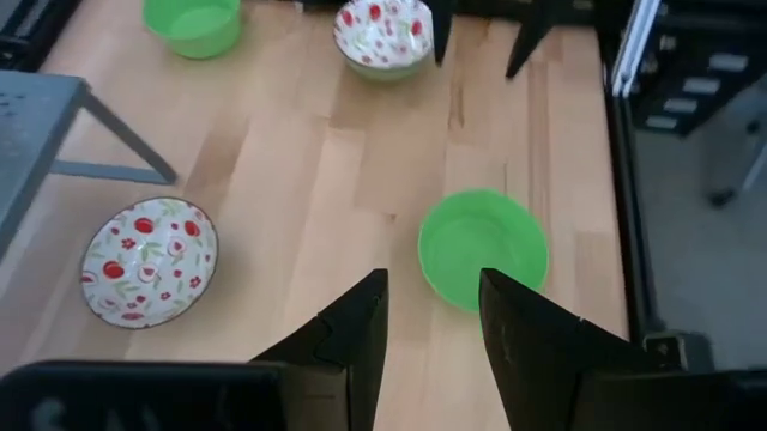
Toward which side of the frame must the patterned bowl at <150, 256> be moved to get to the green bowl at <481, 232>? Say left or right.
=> Right
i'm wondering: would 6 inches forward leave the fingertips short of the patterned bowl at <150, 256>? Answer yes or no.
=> Yes
